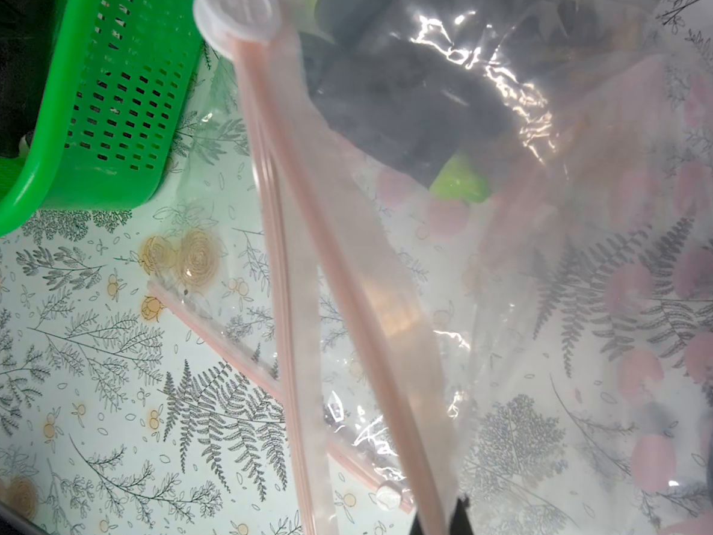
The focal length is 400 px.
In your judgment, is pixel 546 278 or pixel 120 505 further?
pixel 120 505

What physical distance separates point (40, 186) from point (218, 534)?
0.24 m

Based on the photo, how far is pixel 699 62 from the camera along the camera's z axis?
0.632 ft

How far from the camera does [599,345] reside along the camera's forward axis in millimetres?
201

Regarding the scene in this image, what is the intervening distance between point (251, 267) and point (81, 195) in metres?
0.11

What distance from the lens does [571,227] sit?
0.689 ft

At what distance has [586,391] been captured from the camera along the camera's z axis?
0.20m

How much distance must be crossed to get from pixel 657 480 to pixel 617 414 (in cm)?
3.7

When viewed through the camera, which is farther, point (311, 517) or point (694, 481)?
point (311, 517)

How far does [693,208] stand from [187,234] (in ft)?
1.13

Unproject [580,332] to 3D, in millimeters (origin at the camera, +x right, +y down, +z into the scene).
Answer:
(126, 34, 206)

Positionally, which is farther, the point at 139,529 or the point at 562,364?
the point at 139,529

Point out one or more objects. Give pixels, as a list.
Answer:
- clear zip-top bag (573, 315)

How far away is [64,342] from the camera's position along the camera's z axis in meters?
0.40

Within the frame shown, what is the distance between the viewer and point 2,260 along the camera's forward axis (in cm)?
44.2

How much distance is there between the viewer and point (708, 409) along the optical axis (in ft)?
0.57

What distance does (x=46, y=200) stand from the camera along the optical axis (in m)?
0.28

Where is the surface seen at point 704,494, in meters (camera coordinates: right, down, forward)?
(0.179, 0.109, 0.172)
